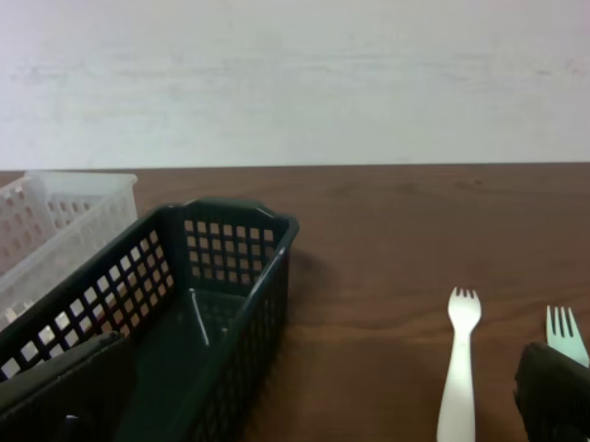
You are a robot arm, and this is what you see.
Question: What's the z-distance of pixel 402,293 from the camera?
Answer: Somewhere near 0.360 m.

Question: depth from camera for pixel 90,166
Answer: It's about 0.663 m away.

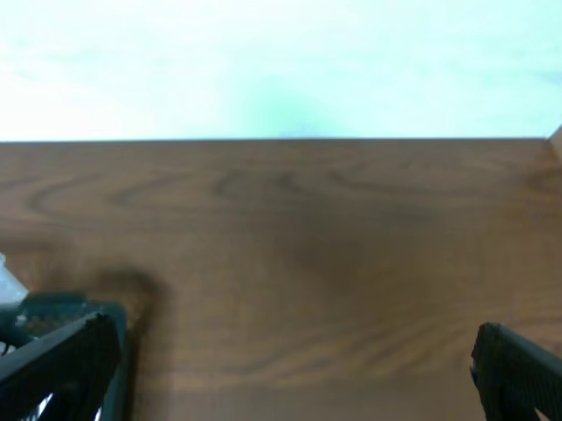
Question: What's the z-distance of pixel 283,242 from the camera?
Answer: Somewhere near 0.497 m.

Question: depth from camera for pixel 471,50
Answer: It's about 0.476 m away.

